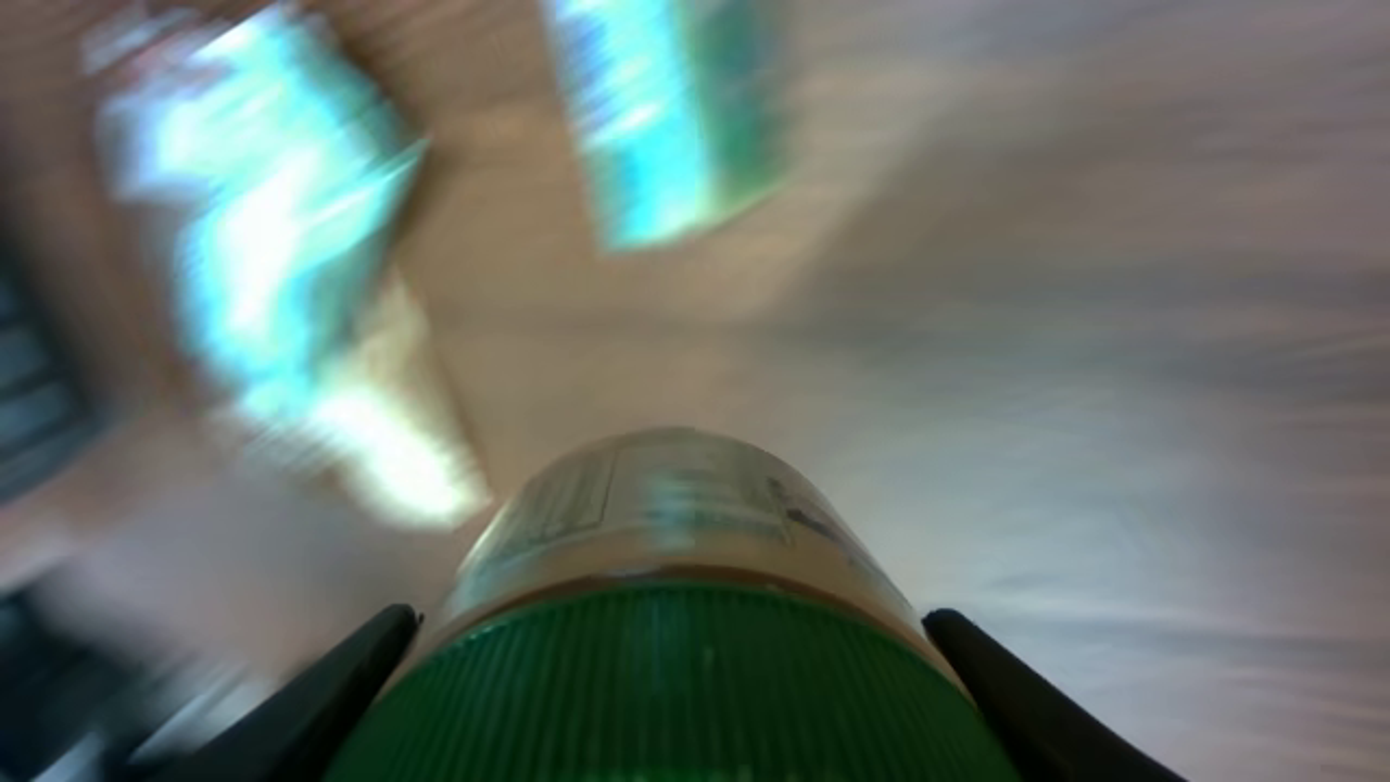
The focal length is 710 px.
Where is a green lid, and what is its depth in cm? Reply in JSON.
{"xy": [659, 680], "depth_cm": 6.1}
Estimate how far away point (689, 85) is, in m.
0.161
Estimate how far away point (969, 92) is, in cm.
18.0
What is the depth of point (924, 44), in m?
0.180
